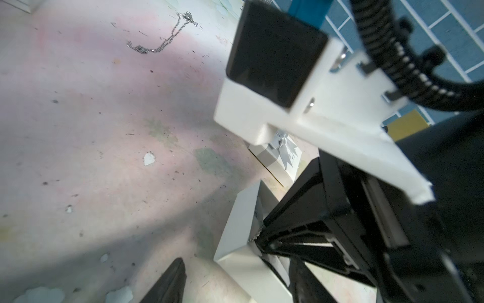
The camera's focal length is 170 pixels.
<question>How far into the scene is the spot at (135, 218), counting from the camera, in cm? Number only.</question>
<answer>12</answer>
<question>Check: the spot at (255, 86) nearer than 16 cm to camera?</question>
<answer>Yes.</answer>
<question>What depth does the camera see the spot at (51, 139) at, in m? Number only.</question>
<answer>0.11</answer>
